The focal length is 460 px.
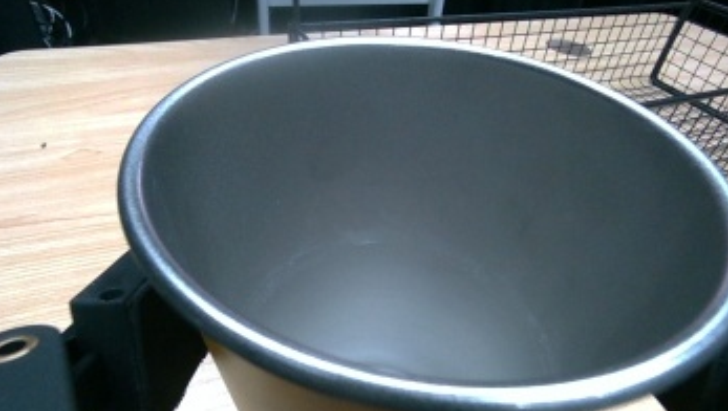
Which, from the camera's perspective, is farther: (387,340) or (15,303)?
(15,303)

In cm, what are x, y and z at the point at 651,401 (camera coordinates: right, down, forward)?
(12.0, 8.2, 19.1)

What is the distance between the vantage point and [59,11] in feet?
4.818

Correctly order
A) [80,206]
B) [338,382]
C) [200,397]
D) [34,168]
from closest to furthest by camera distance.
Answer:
[338,382], [200,397], [80,206], [34,168]

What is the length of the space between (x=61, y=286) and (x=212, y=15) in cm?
145.5

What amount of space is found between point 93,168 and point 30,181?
0.109 feet

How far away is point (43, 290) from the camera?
0.675 ft

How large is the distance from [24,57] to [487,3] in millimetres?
2259

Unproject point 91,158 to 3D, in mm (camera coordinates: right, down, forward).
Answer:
(-172, -30, 283)

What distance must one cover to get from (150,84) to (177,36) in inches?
54.01

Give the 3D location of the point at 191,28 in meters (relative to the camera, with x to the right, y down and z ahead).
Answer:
(-0.579, -0.596, 1.518)

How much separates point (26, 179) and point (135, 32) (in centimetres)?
159.4

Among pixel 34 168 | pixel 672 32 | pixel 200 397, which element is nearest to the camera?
pixel 200 397

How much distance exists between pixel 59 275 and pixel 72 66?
0.242 metres

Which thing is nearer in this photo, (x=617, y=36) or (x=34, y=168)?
(x=34, y=168)

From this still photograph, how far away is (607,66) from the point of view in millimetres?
470

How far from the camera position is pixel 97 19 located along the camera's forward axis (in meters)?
1.619

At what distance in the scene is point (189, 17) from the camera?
1.495m

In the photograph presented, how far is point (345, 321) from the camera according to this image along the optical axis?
12.4cm

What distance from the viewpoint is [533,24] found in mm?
567

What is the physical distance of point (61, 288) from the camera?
208mm

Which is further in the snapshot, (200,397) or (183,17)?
(183,17)

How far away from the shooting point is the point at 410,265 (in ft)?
0.412
